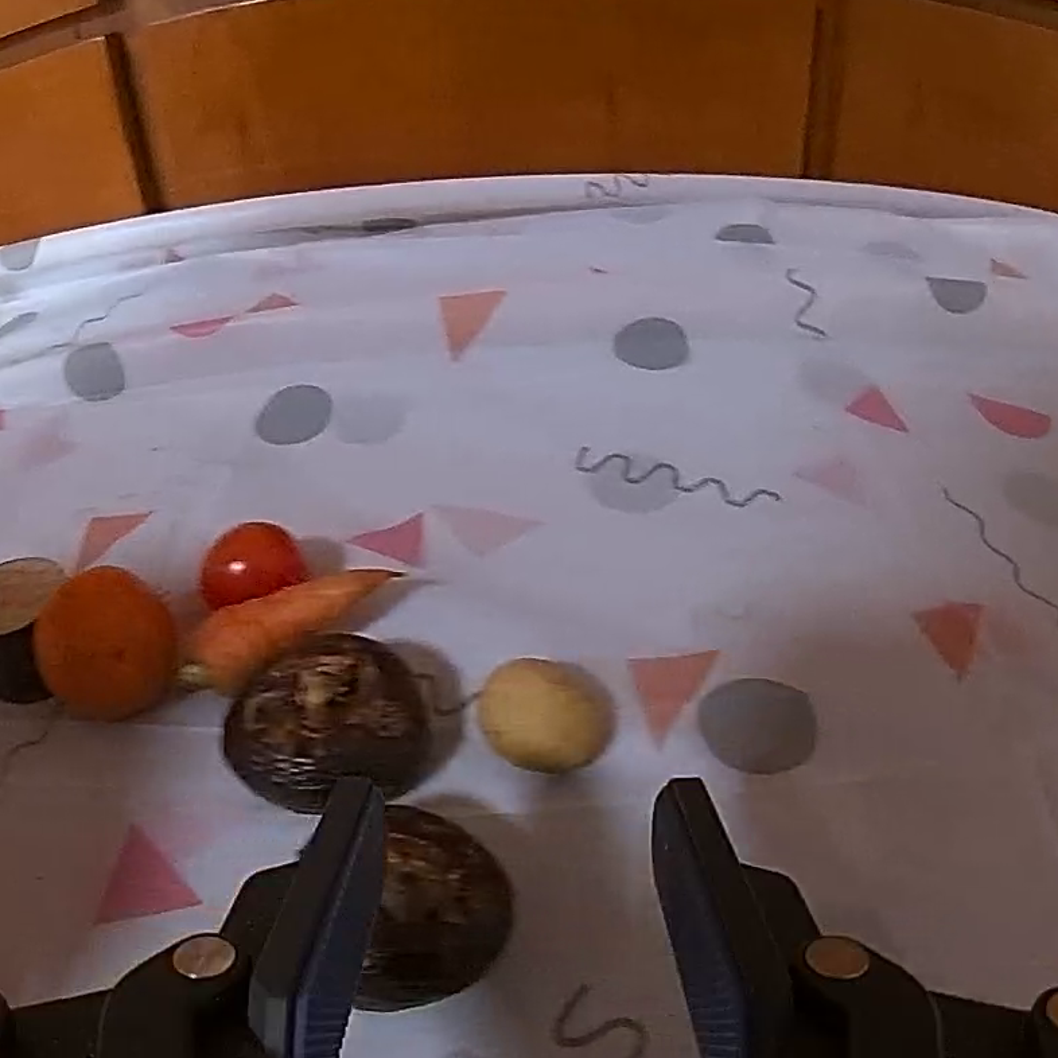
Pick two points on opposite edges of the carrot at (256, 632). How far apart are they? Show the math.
Physical size ≈ 5.5 cm
Edge pixels: (184, 674), (369, 568)
Size in pixels = sqrt((369 - 184)^2 + (674 - 568)^2) = 213 px
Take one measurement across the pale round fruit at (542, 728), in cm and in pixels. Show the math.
Physical size ≈ 2.5 cm
Edge pixels: (536, 771), (554, 661)
Size in pixels = sqrt((554 - 536)^2 + (771 - 661)^2) = 111 px
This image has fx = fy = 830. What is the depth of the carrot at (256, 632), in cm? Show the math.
Depth = focal length * physical size / size in pixels = 830 * 5.5 / 213 = 21.4 cm
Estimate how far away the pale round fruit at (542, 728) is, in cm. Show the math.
Depth = focal length * physical size / size in pixels = 830 * 2.5 / 111 = 18.7 cm
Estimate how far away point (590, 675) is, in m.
0.207
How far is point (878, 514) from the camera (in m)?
0.246
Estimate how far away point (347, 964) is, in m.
0.087
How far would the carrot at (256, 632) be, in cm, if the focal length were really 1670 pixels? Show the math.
Depth = focal length * physical size / size in pixels = 1670 * 5.5 / 213 = 43.1 cm
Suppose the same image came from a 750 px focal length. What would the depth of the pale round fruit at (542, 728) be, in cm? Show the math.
Depth = focal length * physical size / size in pixels = 750 * 2.5 / 111 = 16.9 cm
